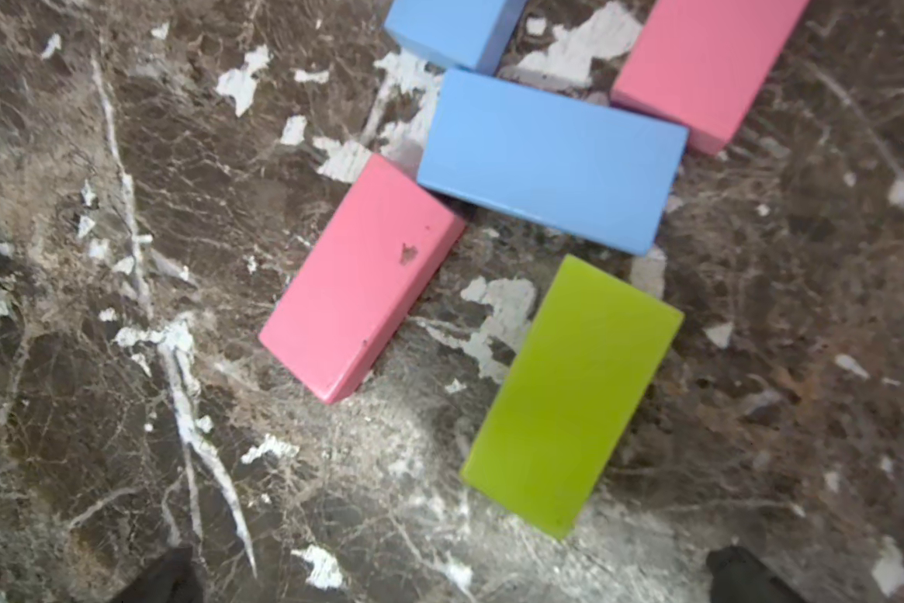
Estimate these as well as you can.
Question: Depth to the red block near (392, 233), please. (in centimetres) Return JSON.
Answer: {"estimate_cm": 13.8}

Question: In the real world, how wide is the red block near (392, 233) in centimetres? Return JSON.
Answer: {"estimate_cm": 3.1}

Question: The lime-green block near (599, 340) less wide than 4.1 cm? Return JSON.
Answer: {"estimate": true}

